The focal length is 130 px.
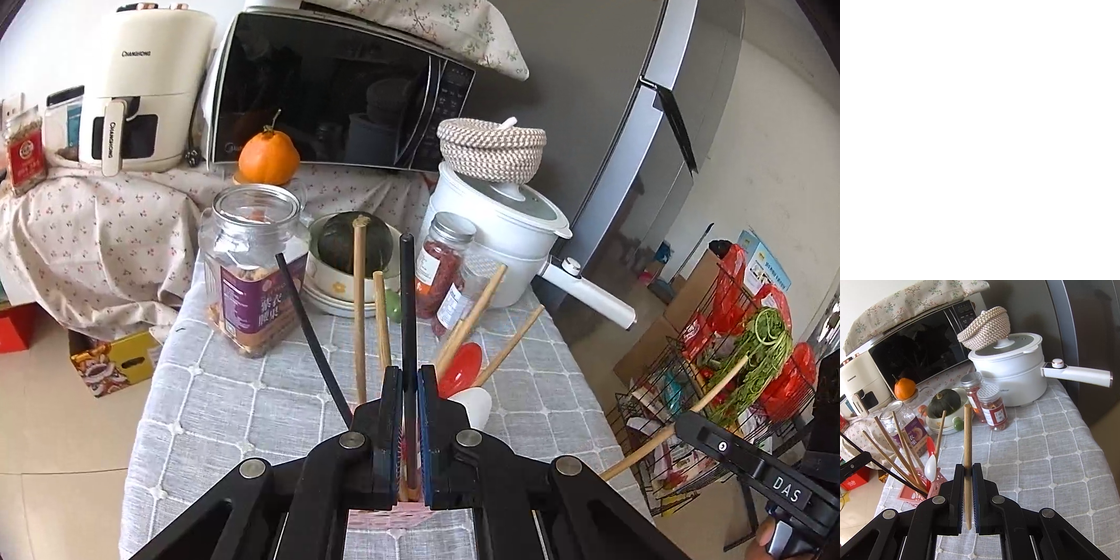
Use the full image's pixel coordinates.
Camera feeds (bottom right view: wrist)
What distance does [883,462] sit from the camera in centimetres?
70.9

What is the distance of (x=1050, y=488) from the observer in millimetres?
275

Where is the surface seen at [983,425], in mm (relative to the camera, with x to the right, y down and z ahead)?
(12, 18, 485)

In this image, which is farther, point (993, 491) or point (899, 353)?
point (899, 353)

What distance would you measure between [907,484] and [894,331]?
0.546m

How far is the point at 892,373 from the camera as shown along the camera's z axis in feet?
1.838

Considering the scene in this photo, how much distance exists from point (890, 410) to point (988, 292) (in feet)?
2.476

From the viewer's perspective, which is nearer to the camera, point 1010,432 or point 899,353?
point 1010,432

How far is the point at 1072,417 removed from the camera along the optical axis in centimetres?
38.4

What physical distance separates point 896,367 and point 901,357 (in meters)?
0.045

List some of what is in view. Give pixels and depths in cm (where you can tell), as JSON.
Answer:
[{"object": "white electric pot", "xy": [1012, 375], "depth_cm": 41.3}, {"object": "wooden chopstick", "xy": [968, 435]}, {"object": "pink utensil holder", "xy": [935, 487]}, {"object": "white spoon", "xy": [930, 467], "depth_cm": 24.5}]

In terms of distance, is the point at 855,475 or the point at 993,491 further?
the point at 855,475

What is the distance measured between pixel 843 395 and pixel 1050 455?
99.7cm

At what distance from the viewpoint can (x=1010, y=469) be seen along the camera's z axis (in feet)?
1.134

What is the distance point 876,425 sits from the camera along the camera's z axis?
63.5 cm

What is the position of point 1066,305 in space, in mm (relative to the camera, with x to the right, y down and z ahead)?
(268, -347, 335)

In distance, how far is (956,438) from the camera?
1.568ft

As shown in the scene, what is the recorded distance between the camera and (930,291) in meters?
0.427
